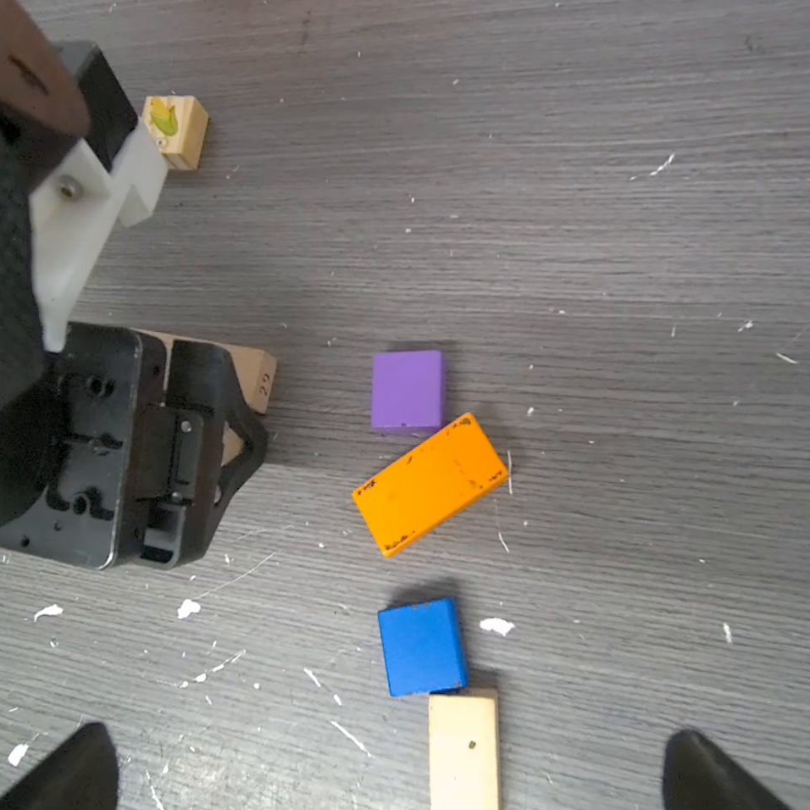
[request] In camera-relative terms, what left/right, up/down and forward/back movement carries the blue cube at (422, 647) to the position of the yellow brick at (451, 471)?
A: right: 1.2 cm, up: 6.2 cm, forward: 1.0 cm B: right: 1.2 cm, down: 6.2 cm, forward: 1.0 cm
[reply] A: right: 1.2 cm, up: 6.2 cm, forward: 1.0 cm
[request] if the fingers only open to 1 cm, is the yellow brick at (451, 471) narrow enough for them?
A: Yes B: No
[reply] B: No
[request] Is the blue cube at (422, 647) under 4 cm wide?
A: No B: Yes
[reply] B: Yes
